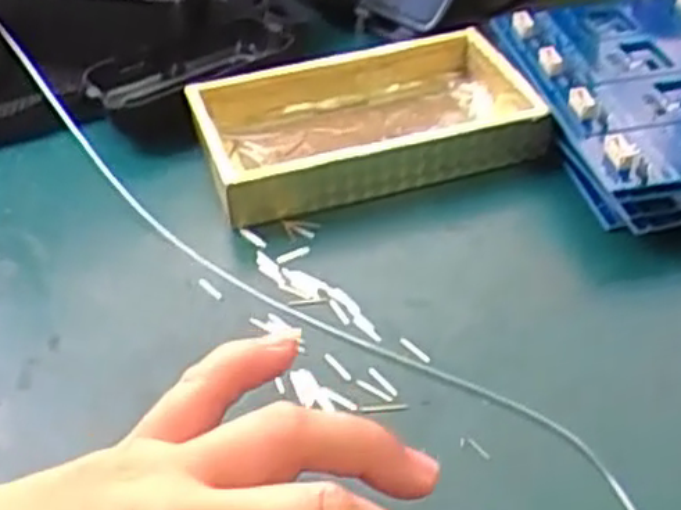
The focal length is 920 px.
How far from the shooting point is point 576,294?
36.2 cm

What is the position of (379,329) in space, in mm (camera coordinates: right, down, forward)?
(15, 29, 355)

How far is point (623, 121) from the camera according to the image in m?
0.400

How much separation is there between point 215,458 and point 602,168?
21.9 cm

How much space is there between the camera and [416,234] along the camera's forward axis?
1.328 feet

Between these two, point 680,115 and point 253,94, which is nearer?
point 680,115

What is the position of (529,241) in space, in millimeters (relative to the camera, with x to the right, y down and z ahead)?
(79, -6, 391)

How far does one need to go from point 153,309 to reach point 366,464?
0.161m

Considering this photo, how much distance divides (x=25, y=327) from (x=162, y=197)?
102mm

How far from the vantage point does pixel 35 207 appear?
0.448 metres

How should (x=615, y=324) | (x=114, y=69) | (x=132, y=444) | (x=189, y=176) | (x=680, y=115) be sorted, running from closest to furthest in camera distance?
(x=132, y=444) < (x=615, y=324) < (x=680, y=115) < (x=189, y=176) < (x=114, y=69)

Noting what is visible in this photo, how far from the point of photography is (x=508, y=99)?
0.451 m

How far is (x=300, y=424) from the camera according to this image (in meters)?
0.232

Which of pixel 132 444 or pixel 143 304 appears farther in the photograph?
pixel 143 304

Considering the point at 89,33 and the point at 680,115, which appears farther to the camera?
the point at 89,33

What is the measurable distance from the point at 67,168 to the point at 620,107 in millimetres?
269

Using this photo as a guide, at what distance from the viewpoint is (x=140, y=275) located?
398mm

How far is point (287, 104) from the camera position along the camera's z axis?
1.569 ft

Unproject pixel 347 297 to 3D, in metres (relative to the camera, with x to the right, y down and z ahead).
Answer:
(0.003, 0.017, 0.370)

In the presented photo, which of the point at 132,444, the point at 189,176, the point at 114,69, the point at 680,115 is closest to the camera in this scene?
the point at 132,444

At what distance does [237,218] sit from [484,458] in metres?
0.164

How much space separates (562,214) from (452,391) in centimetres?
11.5

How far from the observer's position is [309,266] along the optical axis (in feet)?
1.275
